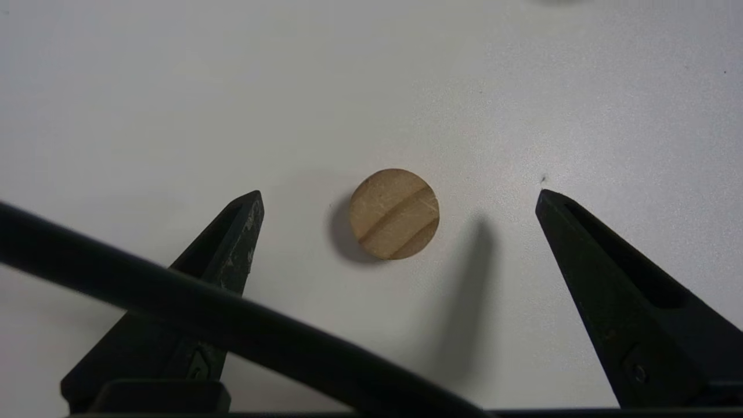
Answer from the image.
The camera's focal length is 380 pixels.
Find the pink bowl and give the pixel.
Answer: pink bowl not visible
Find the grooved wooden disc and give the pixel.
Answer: (395, 213)
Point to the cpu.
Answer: no cpu in this image
